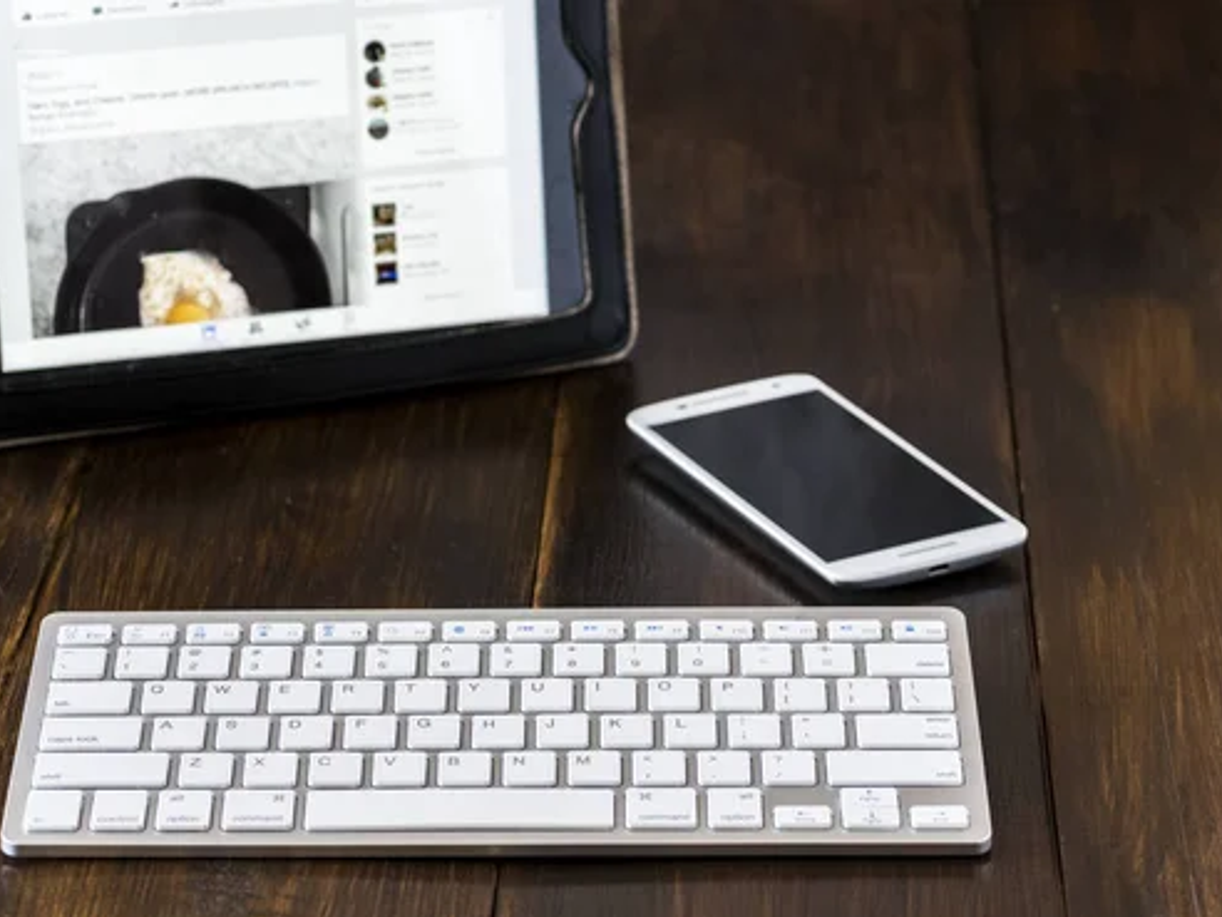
estimated 3D distance, the space bar key @ (460, 811) to the white smartphone @ (825, 480) - 0.20 metres
the space bar key @ (460, 811) tip-to-tip length - 0.09 metres
the white smartphone z distance from camera - 1.05 metres
the white keyboard @ (500, 736) measured length - 0.29 metres
